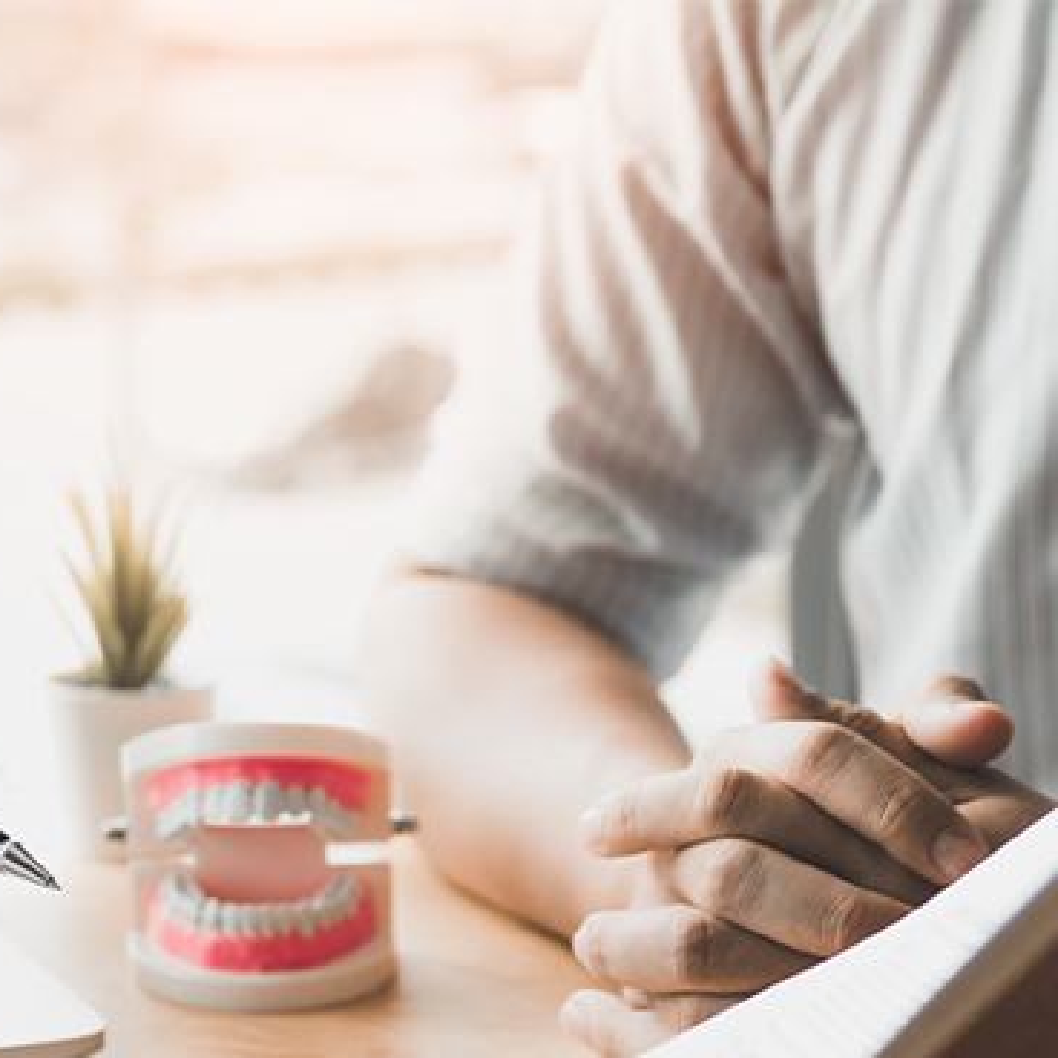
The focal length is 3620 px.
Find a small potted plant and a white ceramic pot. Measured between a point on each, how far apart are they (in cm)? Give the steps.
Small potted plant: at (119, 651), depth ≈ 135.8 cm
White ceramic pot: at (102, 748), depth ≈ 133.9 cm
Gap in the image plane ≈ 3.8 cm
Depth gap = 135.8 - 133.9 = 1.9 cm
Straight-line distance = sqrt(gap in the image plane^2 + depth gap^2) = sqrt(3.8^2 + 1.9^2) = 4.2 cm
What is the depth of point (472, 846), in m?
1.284
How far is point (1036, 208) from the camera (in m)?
1.363
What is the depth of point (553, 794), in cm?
124.9
